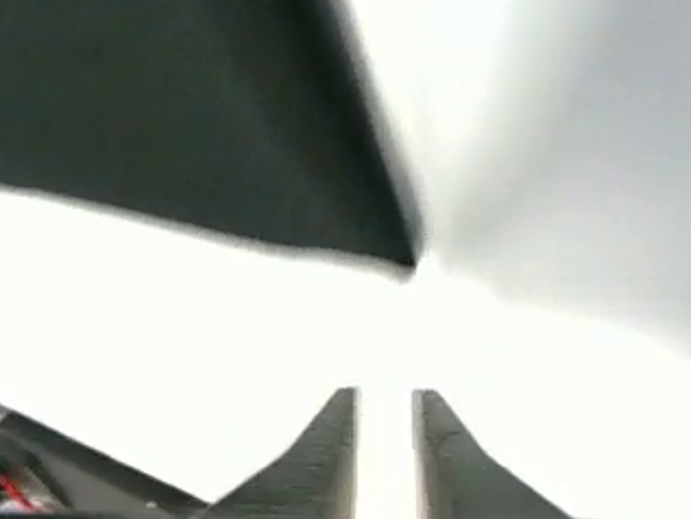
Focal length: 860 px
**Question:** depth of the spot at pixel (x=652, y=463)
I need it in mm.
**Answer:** 186mm, roughly.

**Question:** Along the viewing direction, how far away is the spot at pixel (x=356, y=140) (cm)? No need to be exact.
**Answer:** Approximately 17cm.

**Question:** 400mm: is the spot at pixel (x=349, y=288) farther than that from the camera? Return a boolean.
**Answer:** false

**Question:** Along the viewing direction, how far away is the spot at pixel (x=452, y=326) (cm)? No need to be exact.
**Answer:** It's about 20cm away.

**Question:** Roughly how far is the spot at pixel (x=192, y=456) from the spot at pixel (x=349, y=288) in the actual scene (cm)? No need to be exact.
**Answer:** Looks like 20cm.

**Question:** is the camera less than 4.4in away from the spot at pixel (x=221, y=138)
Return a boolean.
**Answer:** false

